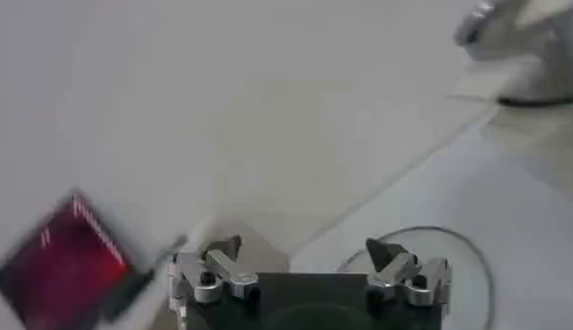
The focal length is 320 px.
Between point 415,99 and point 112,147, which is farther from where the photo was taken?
point 112,147

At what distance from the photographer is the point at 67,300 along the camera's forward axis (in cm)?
84.0

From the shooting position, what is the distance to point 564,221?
0.345 m

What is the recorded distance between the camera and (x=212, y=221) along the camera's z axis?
775mm

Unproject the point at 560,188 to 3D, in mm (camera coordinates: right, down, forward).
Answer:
(326, 28, 377)

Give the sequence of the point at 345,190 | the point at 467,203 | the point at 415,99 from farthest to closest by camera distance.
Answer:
the point at 345,190 → the point at 415,99 → the point at 467,203

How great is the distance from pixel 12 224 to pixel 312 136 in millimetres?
838

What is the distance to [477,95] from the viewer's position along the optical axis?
26.1 cm

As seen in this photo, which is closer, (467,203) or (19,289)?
(467,203)

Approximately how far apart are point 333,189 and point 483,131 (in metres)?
0.416

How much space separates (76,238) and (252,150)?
515mm

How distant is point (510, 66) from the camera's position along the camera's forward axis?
249mm

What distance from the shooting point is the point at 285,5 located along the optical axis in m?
0.620

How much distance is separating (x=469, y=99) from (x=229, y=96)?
0.511 m

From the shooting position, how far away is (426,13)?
0.596 metres

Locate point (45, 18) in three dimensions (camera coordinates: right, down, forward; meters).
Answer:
(-0.510, -0.311, 0.679)

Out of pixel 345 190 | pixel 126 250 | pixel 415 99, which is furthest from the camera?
pixel 126 250

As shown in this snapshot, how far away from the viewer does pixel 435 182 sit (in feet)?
1.892

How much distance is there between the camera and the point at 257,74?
26.41 inches

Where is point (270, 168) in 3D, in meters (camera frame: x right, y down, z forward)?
(-0.035, 0.008, 0.730)

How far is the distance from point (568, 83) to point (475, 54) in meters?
0.078

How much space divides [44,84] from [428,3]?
0.837 meters

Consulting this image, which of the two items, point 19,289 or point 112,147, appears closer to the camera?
point 112,147
